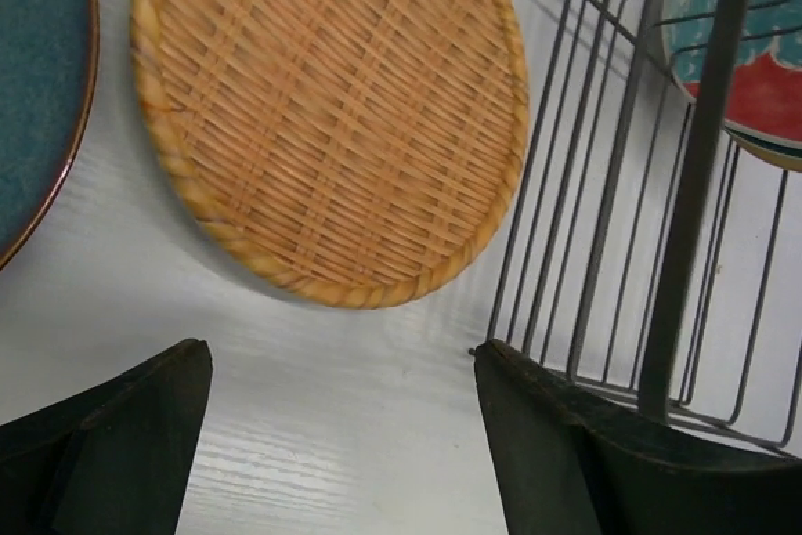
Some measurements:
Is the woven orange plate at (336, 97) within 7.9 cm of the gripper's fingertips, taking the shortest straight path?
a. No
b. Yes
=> a
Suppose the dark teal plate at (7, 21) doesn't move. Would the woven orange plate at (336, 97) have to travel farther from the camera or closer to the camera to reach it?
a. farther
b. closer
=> b
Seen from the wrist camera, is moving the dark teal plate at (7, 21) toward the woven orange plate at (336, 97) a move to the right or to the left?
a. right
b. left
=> a
